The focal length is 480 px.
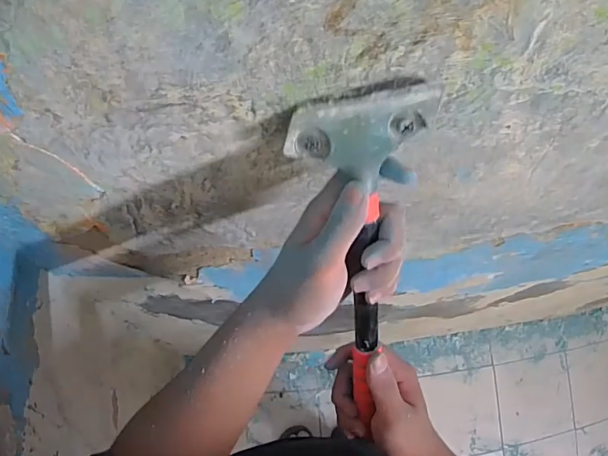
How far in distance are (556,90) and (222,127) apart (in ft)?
0.793

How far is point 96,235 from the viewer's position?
1.640 feet

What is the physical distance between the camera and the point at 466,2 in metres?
0.220

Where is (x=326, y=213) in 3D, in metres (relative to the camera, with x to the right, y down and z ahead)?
(0.015, -0.009, 0.316)

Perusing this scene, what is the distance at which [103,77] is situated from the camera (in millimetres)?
255

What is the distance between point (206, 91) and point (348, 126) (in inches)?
3.58

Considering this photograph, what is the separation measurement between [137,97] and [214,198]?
6.09 inches

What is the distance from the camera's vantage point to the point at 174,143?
33.2 cm

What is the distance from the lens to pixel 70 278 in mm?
654

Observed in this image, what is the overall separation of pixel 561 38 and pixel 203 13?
215 millimetres

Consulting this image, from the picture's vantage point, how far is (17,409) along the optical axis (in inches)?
19.22

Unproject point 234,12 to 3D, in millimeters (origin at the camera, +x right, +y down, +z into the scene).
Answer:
(-35, -107, 219)

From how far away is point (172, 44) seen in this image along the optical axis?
0.237 metres

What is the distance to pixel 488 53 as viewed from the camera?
0.259m

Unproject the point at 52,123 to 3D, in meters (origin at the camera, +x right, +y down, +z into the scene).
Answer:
(-0.176, -0.070, 0.293)

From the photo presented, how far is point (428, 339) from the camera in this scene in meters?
1.555

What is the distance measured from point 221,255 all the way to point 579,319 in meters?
1.592
